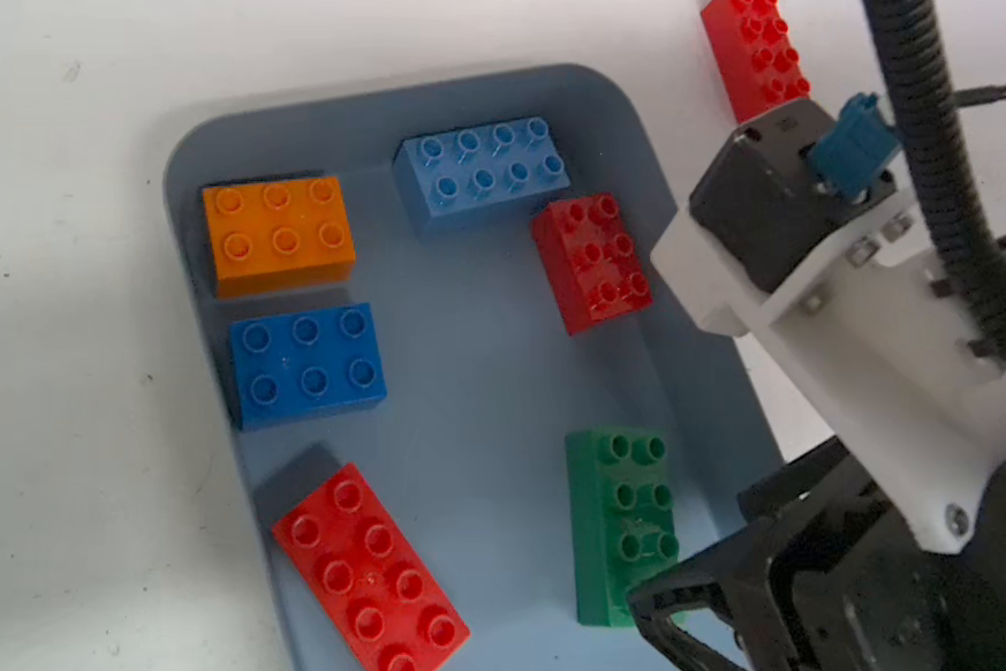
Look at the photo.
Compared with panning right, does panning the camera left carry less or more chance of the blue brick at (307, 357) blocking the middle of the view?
More
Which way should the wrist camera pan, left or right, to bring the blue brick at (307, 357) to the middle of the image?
Left
